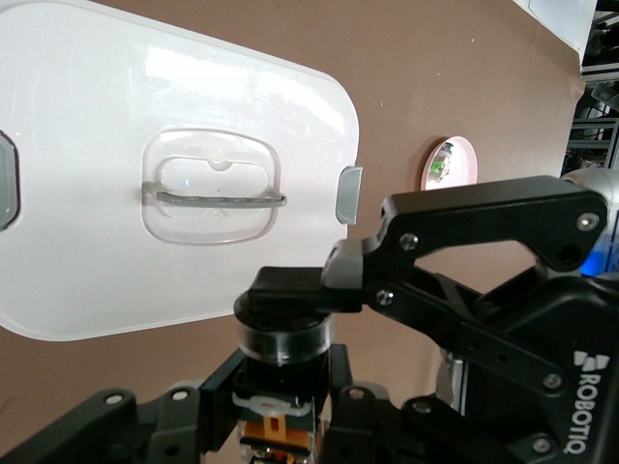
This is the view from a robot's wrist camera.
### Is the orange switch at (280, 422) or point (414, 65) the nearer one?
orange switch at (280, 422)

### Is point (56, 188) or point (491, 407) the nearer one?
point (491, 407)

### Is point (157, 433) or point (454, 408) the nearer one?
point (157, 433)

